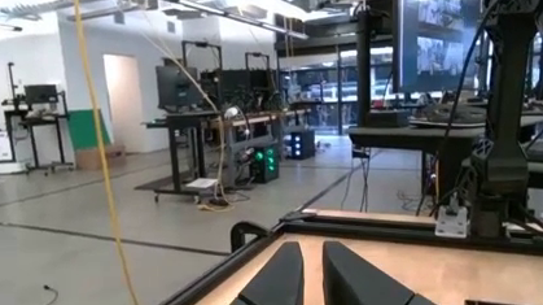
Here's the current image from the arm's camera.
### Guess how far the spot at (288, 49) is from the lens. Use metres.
5.897 metres

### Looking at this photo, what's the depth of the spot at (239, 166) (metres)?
5.110 metres

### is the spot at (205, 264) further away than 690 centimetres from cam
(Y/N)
N

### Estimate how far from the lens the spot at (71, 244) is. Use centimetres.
338.6 centimetres

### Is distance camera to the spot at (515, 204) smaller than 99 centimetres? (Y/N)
Y

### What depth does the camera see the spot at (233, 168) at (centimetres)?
493.2 centimetres

